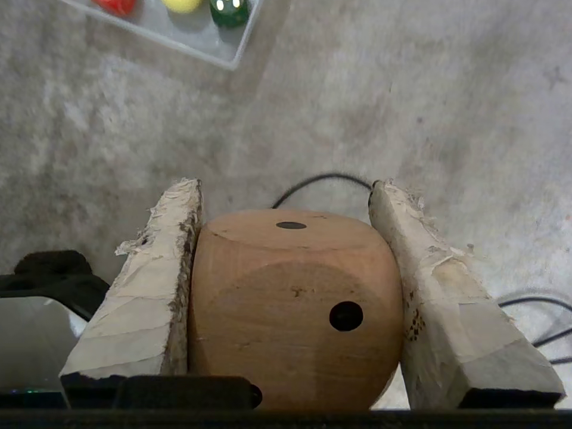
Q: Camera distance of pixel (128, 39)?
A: roughly 54.9 centimeters
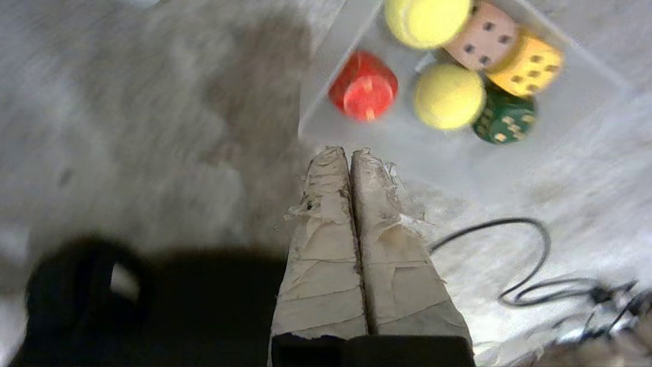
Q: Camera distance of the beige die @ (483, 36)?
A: roughly 30.1 centimeters
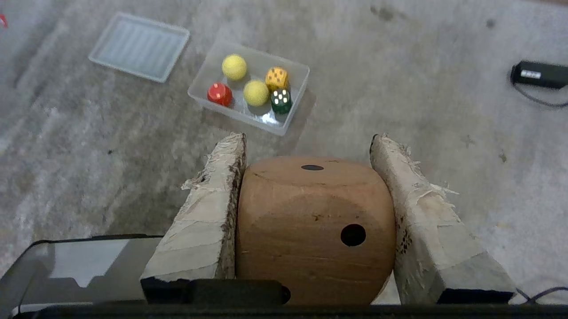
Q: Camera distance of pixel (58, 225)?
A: roughly 72.7 centimeters
